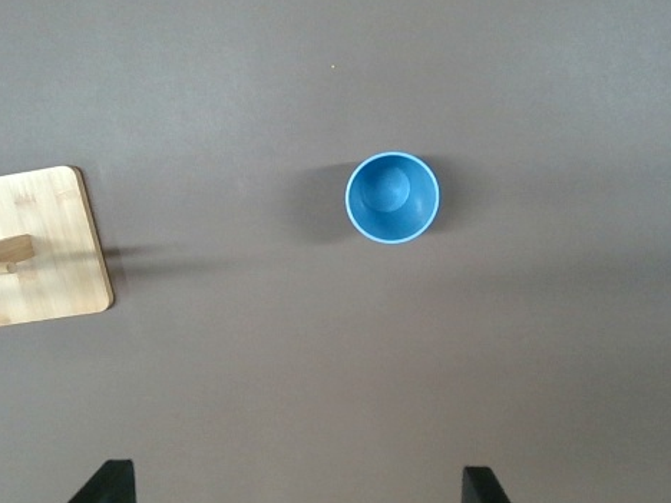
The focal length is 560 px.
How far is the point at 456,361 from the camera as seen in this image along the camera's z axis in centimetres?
61.5

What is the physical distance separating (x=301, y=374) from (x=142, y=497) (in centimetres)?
26.3

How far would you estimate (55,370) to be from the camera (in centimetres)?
63.6

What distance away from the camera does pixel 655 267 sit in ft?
1.926

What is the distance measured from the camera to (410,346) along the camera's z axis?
614 mm

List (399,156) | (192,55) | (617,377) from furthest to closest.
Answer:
(617,377)
(192,55)
(399,156)

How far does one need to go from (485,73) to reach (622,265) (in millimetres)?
249

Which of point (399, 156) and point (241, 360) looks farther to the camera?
point (241, 360)

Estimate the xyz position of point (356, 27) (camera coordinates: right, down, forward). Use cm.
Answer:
(2.0, -21.7, 55.3)

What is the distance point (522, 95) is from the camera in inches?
22.02

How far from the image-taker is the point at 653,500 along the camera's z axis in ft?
2.099

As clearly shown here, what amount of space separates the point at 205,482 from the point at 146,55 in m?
0.486

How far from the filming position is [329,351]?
0.619 meters

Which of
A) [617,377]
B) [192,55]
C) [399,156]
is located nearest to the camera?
[399,156]

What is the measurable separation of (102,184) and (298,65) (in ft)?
0.790

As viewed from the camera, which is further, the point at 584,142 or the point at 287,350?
the point at 287,350

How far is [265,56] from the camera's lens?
561 mm

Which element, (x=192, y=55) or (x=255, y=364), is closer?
(x=192, y=55)

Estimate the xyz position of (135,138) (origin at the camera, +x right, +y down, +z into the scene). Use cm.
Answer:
(-20.7, -11.7, 58.1)

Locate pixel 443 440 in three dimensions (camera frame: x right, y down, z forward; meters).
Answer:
(0.126, 0.221, 0.635)

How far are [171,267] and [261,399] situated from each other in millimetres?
182

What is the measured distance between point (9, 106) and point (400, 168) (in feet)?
1.341

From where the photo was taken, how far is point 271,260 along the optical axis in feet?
1.972
